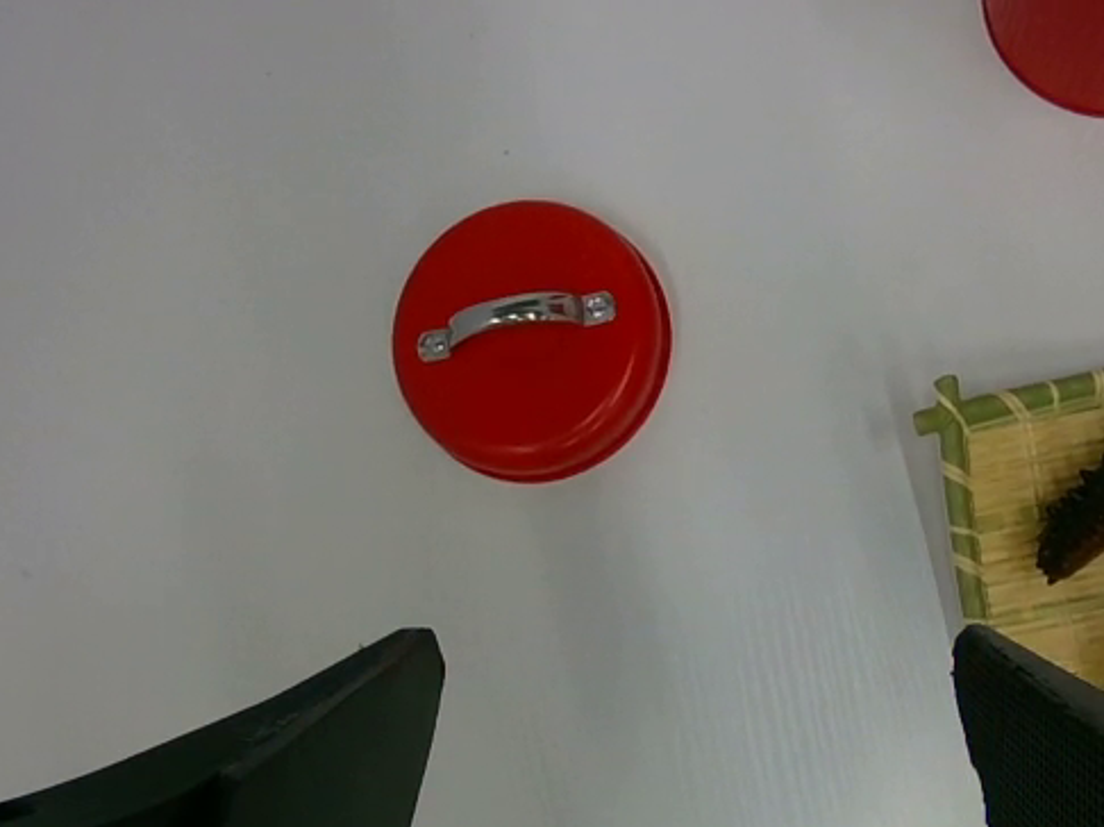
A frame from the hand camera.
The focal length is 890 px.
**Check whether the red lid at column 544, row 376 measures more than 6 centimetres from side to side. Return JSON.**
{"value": true}

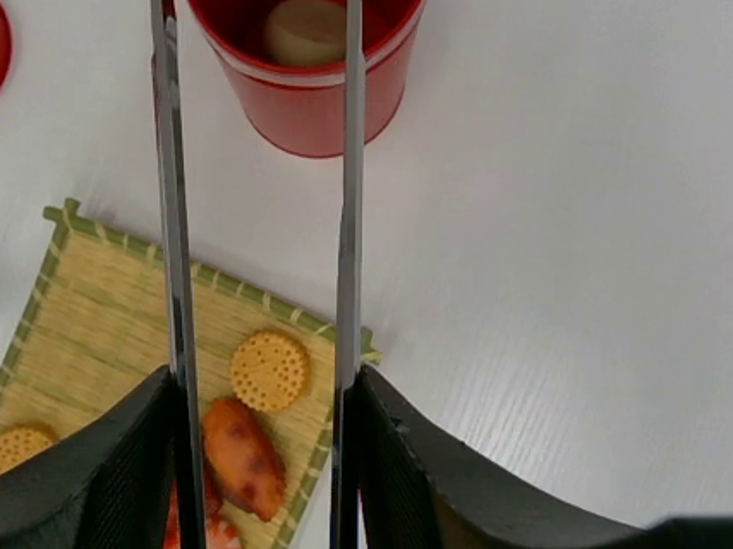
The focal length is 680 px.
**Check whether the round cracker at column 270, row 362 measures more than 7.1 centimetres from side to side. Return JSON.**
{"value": false}

